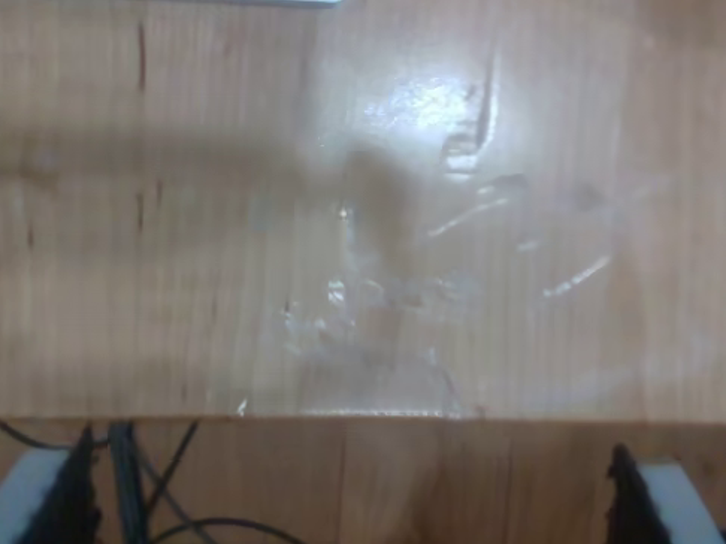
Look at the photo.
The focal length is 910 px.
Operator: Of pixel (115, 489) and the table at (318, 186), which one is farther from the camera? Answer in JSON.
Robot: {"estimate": "pixel (115, 489)"}
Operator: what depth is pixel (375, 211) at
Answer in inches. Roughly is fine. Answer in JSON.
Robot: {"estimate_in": 10}
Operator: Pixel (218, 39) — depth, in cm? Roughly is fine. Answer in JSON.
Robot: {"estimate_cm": 23}
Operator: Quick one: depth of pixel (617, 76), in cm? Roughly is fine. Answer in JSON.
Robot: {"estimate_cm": 25}
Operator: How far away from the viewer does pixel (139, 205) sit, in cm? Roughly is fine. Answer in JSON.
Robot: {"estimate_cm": 24}
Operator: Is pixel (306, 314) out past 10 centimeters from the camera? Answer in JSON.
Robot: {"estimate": true}
